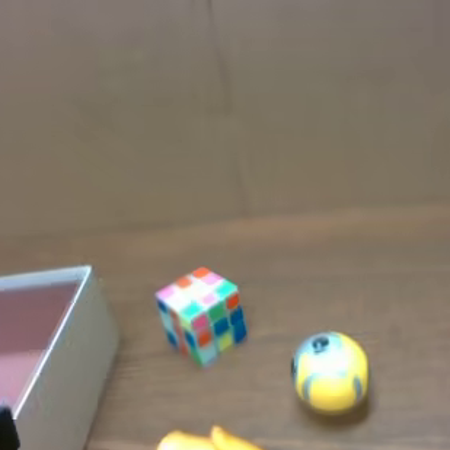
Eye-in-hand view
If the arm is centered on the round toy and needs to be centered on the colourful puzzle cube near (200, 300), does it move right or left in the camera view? Left
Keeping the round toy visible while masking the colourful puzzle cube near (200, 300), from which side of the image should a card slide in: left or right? Left
